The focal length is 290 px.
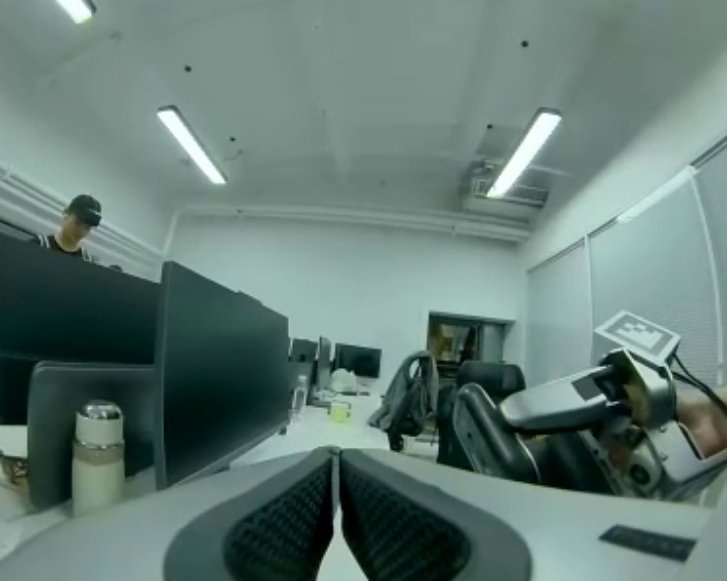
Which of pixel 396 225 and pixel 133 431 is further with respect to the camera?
pixel 396 225

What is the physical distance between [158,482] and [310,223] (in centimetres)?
389.4

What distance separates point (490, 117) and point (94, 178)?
425.8 cm

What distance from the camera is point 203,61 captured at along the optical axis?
209.5cm

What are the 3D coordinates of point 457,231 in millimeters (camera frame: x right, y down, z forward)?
(1220, -776, 3770)

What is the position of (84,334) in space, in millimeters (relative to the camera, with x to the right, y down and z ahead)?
(-606, 90, 475)

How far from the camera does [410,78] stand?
8.058 feet

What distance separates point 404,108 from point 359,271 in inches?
78.58

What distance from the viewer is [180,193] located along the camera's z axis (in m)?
3.80

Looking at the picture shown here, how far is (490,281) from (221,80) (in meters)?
3.91

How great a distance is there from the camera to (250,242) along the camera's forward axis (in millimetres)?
3859

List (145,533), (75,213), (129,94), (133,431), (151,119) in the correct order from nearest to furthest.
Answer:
1. (145,533)
2. (133,431)
3. (75,213)
4. (129,94)
5. (151,119)

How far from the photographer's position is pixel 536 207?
3394mm

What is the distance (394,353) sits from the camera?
11.884 feet

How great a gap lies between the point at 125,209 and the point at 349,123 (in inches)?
110.82

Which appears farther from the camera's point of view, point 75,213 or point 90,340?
point 75,213

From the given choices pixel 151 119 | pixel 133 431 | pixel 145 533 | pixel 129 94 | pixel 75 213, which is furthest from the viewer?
pixel 151 119

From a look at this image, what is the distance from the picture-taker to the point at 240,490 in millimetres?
68

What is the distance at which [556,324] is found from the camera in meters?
2.85

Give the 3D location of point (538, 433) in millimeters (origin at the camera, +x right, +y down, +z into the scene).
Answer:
(123, 96, 177)

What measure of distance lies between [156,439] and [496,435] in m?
0.38

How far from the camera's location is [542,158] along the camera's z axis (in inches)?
124.45

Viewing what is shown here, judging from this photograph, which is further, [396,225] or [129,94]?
[396,225]
